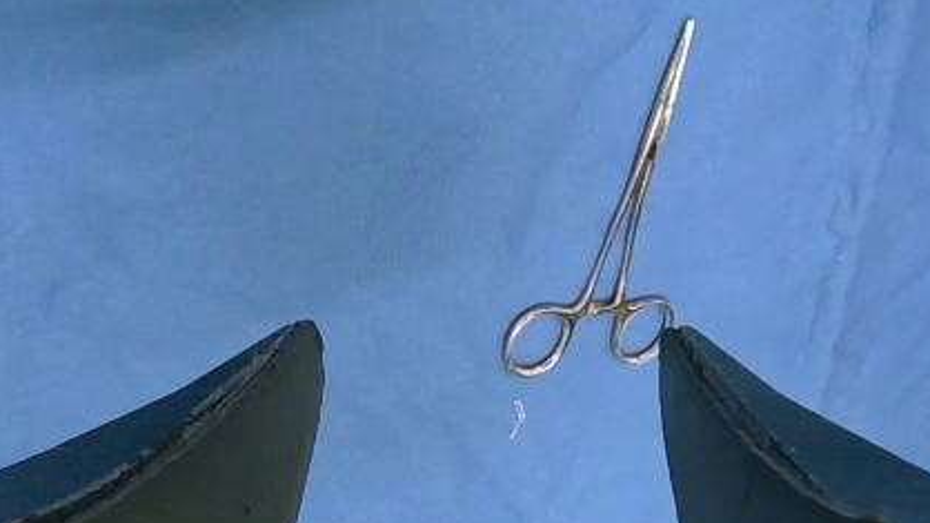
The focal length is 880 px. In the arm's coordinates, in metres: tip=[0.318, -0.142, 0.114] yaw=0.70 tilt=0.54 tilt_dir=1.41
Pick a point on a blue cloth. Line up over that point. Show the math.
Blue cloth: pixel (239, 18)
Where the gripper would land: (353, 130)
Gap right in the picture ≈ -0.023 m
Gap up in the picture ≈ 0.033 m
Picture right, in the arm's axes = (cos(yaw), sin(yaw)) = (cos(0.70), sin(0.70)) = (0.765, 0.644)
Picture up, in the arm's axes = (-sin(yaw), cos(yaw)) = (-0.644, 0.765)
Move = gap right × picture right + gap up × picture up = -0.023 × (0.765, 0.644) + 0.033 × (-0.644, 0.765) = (-0.039, 0.010) m
New position = tip + move = (0.318, -0.142) + (-0.039, 0.010) = (0.279, -0.132) m
Length of the move = √((-0.039)² + 0.010²) = 0.040 m
Already lined up (within 0.02 m)? 0.040 ≥ 0.02, so no
